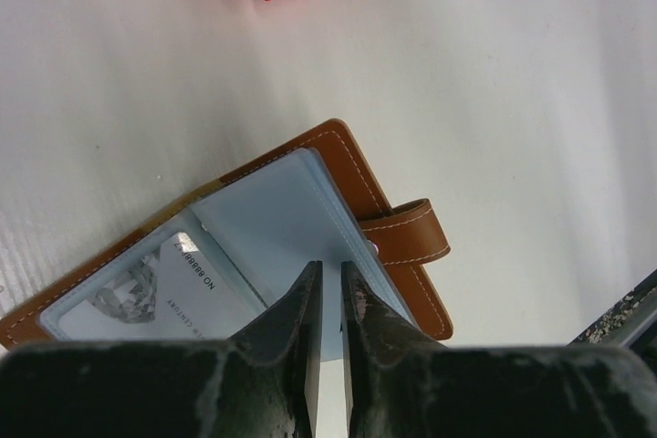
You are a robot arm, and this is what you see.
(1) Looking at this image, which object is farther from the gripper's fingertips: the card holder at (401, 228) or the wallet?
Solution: wallet
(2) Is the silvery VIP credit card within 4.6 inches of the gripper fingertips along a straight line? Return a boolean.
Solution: True
